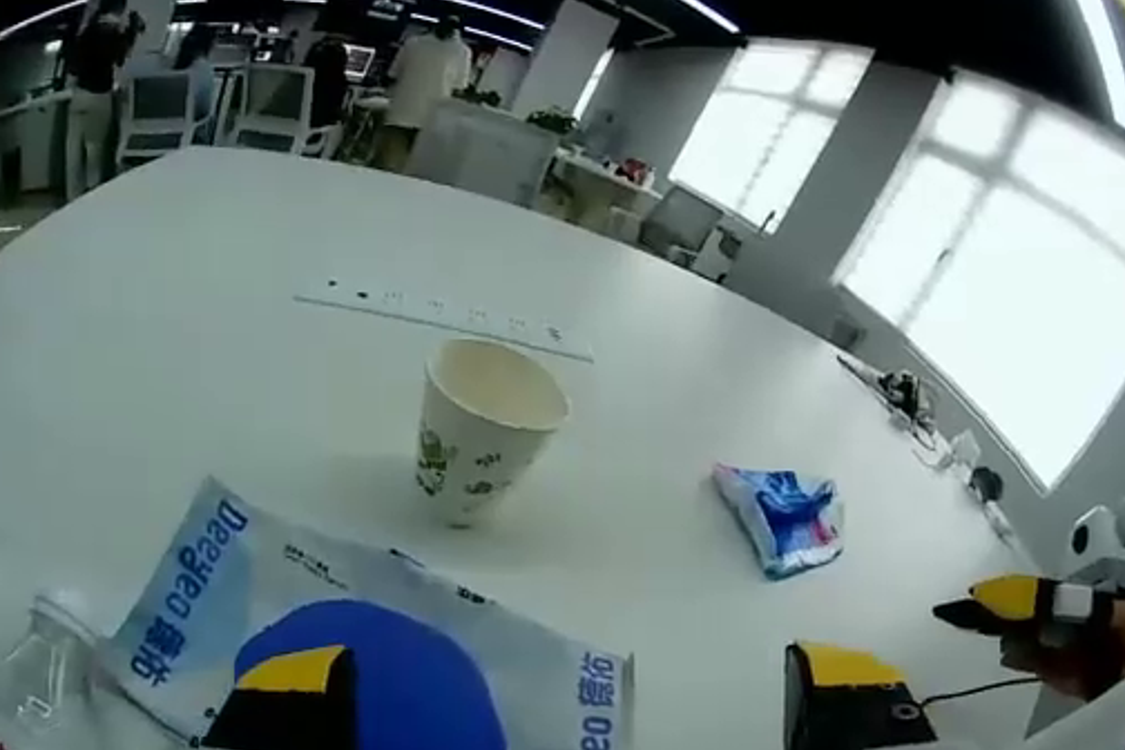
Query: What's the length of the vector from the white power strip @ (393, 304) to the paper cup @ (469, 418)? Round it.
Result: 26 centimeters
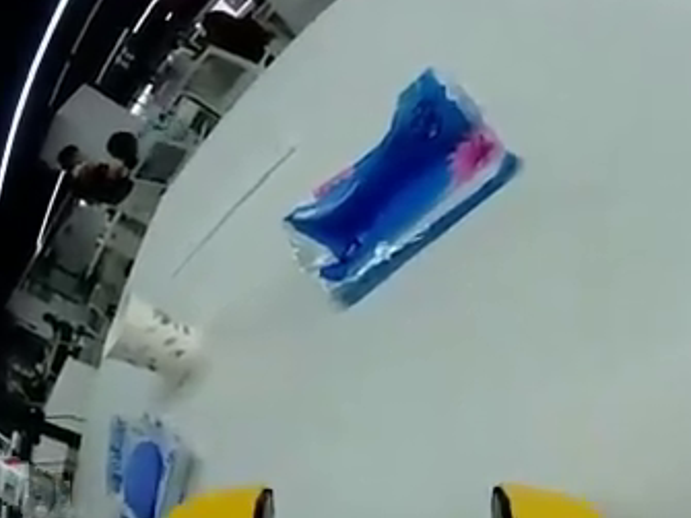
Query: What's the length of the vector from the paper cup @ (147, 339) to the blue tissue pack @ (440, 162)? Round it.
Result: 29 centimeters
